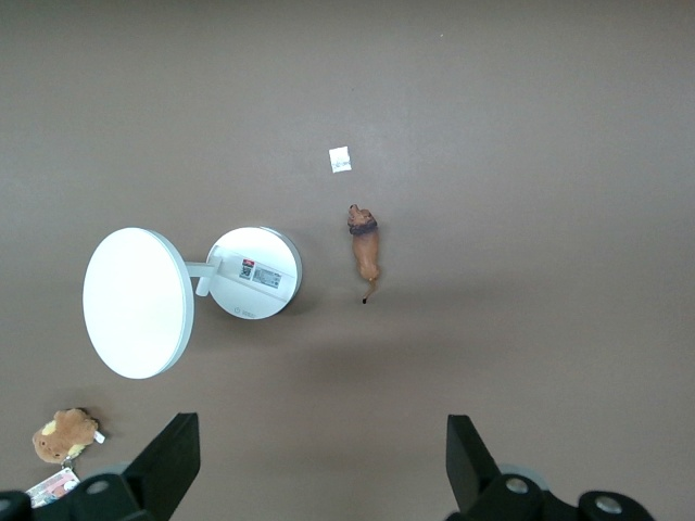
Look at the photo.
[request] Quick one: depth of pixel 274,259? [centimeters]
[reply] It's roughly 52.5 cm from the lens.
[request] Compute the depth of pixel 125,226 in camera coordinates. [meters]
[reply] Around 0.561 m.
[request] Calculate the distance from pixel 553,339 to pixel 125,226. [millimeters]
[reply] approx 589 mm
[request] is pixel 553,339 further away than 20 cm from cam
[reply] Yes
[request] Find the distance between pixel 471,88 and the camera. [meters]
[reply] It's about 0.518 m away.
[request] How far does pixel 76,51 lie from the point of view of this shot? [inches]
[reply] Depth: 21.1 in.
